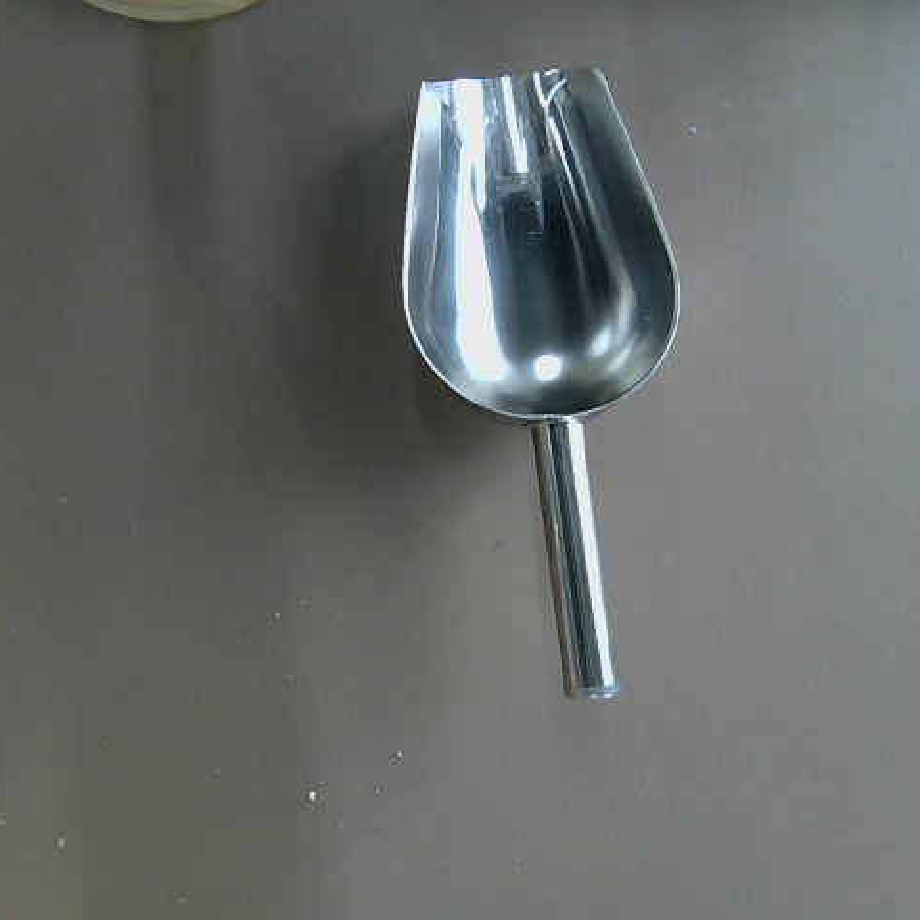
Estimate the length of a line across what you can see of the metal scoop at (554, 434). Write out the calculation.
Physical span ~ 23.3 cm
Edges: (519, 74), (581, 696)
Span in the image = sqrt((581 - 519)**2 + (696 - 74)**2) = 625 px
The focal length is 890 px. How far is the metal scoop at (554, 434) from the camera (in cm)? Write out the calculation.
Distance from the camera = focal length * physical span / span in the image = 890 * 23.3 / 625 = 33.2 cm
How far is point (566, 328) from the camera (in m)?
0.322
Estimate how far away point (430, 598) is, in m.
0.346
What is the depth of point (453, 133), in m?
0.332
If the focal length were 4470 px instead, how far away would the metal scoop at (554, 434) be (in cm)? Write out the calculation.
Distance from the camera = focal length * physical span / span in the image = 4470 * 23.3 / 625 = 166.6 cm
